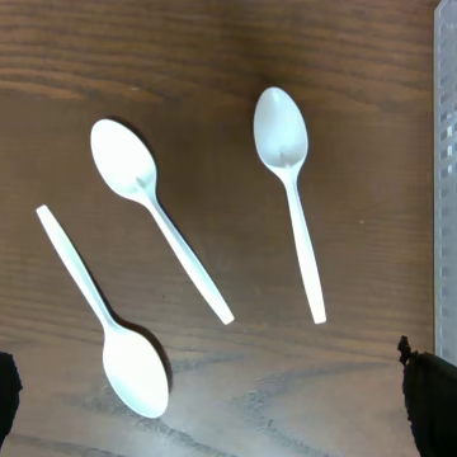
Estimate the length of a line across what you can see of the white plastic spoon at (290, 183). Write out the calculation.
Actual size ≈ 17.1 cm
Endpoints: (271, 87), (318, 323)
Size in pixels = √((318 − 271)² + (323 − 87)²) = 241 px
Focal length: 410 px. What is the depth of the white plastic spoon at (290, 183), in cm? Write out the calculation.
Distance = focal length × actual size ÷ size in pixels = 410 × 17.1 ÷ 241 = 29.1 cm
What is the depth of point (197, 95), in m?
0.31
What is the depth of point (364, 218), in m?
0.30
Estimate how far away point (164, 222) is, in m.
0.30
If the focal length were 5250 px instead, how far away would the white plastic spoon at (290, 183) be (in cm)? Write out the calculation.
Distance = focal length × actual size ÷ size in pixels = 5250 × 17.1 ÷ 241 = 372.5 cm
